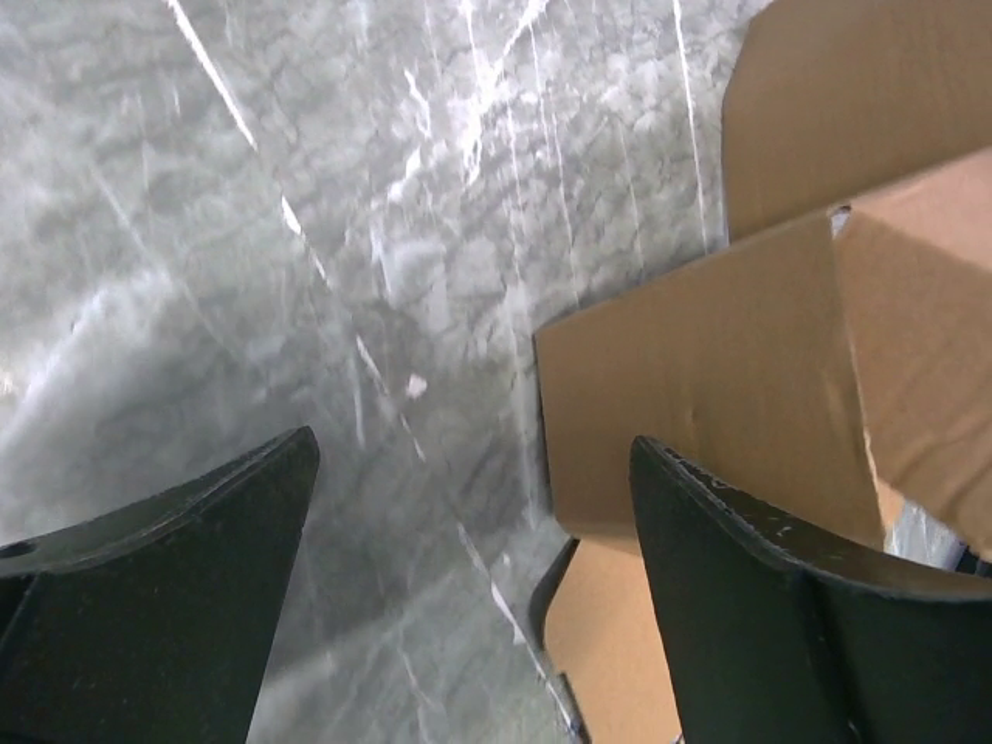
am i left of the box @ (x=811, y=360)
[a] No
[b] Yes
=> [b] Yes
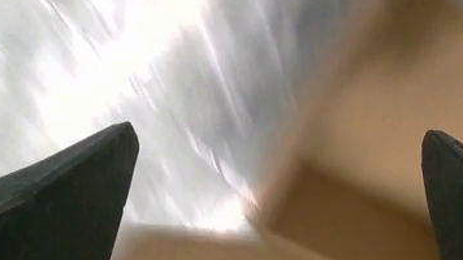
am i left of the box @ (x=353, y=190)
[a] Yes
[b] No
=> [a] Yes
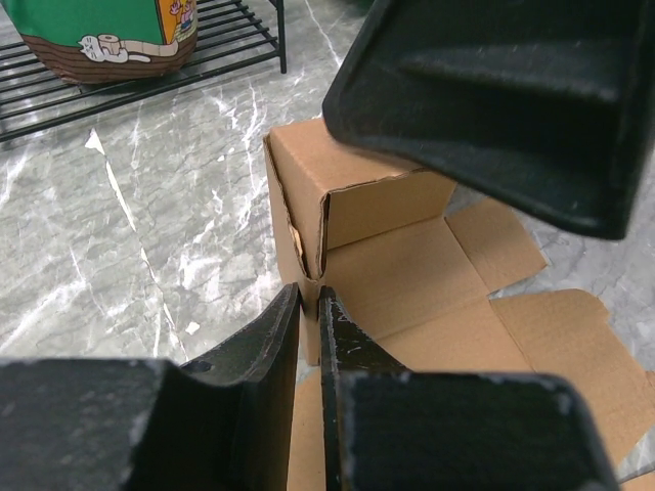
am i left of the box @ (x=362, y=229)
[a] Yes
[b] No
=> [a] Yes
